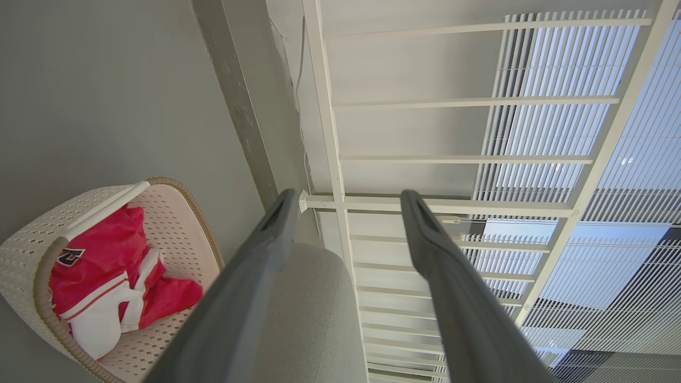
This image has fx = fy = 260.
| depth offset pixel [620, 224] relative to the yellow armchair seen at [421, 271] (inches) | Can't see any yellow armchair. |
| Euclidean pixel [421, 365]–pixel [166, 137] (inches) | 77.1 |
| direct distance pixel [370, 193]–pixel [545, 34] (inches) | 32.1 |
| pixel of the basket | [178, 229] |
